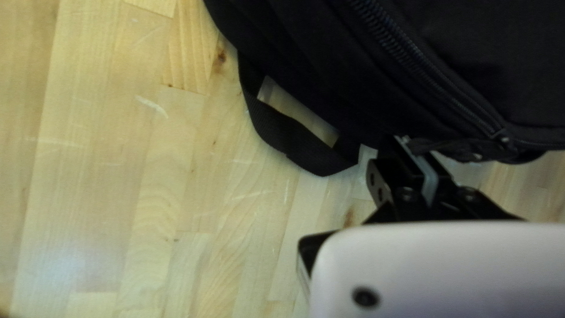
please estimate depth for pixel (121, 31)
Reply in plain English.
The scene depth at pixel (121, 31) is 17.6 cm.
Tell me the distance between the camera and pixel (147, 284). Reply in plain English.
Pixel (147, 284) is at a depth of 21.1 cm.
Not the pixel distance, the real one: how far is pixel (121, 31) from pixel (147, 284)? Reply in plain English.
The distance of pixel (121, 31) from pixel (147, 284) is about 16.3 cm.
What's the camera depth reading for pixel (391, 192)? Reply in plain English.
The distance between the lens and pixel (391, 192) is 12.4 cm.
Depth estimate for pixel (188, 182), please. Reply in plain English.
The distance from the camera to pixel (188, 182) comes out to 20.8 cm.
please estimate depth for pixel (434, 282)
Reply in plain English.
The z-distance from the camera to pixel (434, 282) is 7.0 cm.
